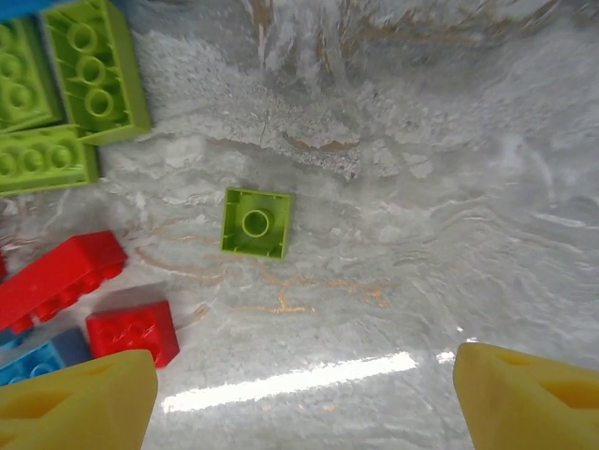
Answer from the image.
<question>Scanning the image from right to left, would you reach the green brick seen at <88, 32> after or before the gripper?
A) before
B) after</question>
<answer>B</answer>
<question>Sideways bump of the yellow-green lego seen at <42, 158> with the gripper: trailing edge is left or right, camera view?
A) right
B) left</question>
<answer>A</answer>
